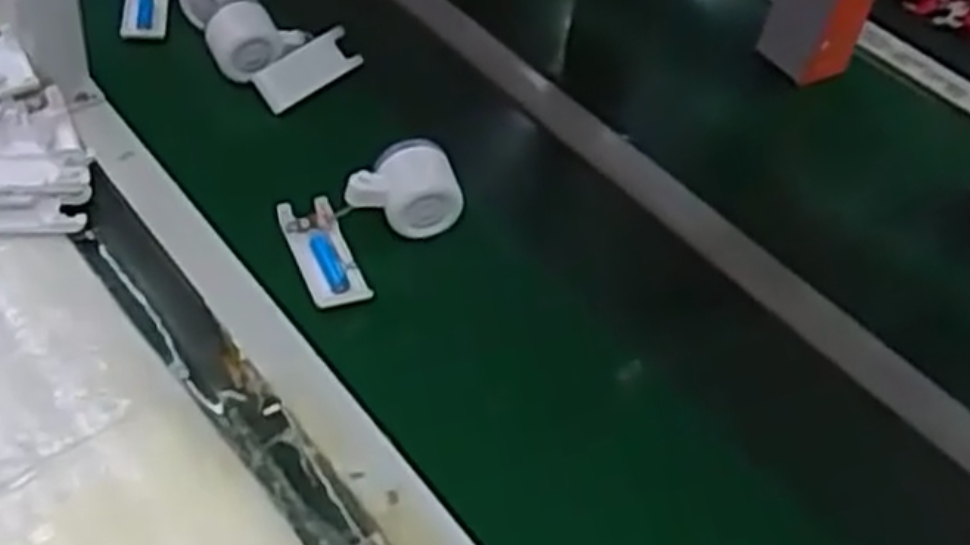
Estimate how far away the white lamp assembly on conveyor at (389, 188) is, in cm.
78.5
